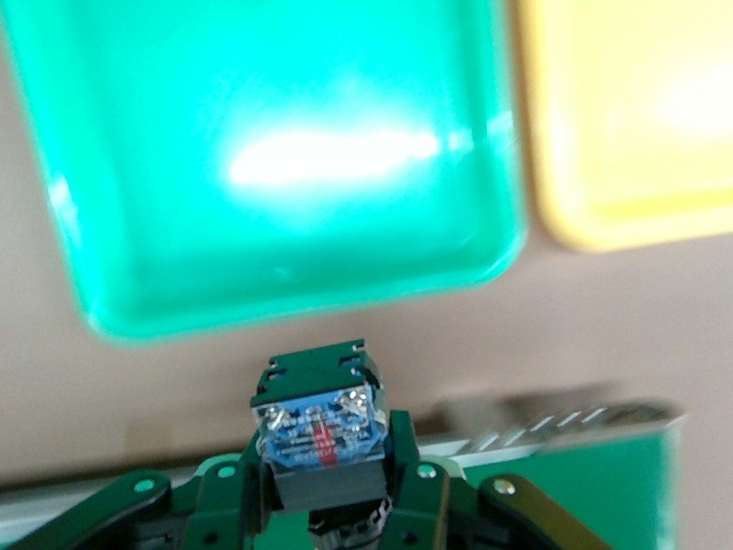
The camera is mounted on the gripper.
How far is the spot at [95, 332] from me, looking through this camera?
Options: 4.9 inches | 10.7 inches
10.7 inches
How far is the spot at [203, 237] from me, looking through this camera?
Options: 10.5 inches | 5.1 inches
10.5 inches
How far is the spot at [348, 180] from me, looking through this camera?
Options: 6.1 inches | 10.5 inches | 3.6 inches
10.5 inches
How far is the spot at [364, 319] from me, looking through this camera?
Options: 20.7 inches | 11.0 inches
11.0 inches
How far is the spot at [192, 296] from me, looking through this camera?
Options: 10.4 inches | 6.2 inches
10.4 inches
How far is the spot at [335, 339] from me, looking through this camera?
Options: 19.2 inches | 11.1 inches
11.1 inches
